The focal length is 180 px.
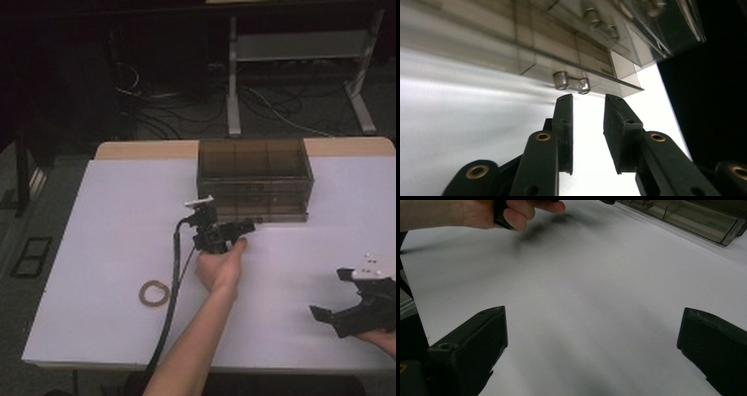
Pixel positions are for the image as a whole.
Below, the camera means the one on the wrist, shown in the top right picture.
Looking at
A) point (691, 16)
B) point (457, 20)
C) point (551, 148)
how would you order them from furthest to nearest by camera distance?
point (691, 16), point (457, 20), point (551, 148)

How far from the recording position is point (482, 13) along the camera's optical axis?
10.7 cm

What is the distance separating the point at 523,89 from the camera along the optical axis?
0.13m

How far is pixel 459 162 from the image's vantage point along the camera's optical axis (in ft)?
0.28

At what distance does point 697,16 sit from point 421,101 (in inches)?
7.54

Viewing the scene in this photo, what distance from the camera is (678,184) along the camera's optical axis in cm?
4.8

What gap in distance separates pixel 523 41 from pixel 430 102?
0.236ft

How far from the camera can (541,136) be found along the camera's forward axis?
0.07 m

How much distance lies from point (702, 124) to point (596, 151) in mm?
350

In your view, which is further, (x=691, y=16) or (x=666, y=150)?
(x=691, y=16)

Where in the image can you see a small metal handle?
(572,82)

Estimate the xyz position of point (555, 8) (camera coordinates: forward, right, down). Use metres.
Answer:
(0.106, -0.011, -0.054)

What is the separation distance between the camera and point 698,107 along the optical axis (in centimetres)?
40.2

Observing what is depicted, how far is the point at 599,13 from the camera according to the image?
11.6 centimetres

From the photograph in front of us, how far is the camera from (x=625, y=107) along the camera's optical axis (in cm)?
8.4

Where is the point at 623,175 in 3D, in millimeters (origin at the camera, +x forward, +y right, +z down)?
(185, 53, 82)

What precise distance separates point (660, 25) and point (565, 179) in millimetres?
138
